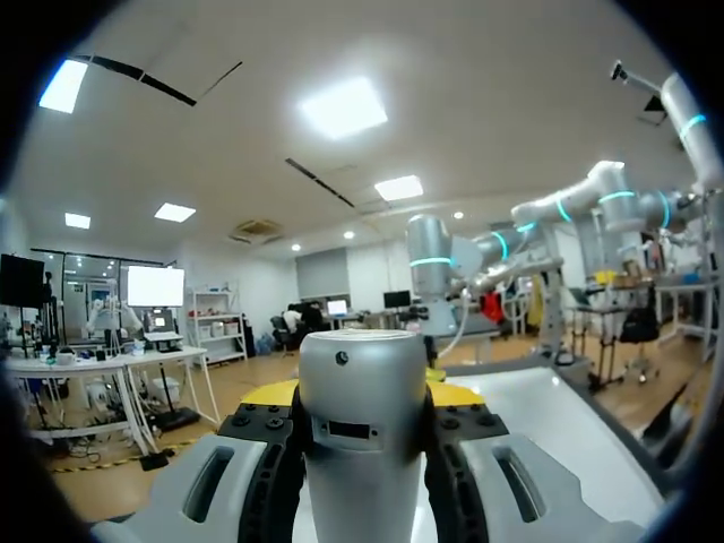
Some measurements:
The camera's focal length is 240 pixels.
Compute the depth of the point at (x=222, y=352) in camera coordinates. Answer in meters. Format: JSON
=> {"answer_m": 4.061}
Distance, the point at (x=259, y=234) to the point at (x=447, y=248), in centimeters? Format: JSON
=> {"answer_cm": 466.3}
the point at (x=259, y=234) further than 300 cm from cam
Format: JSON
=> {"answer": true}
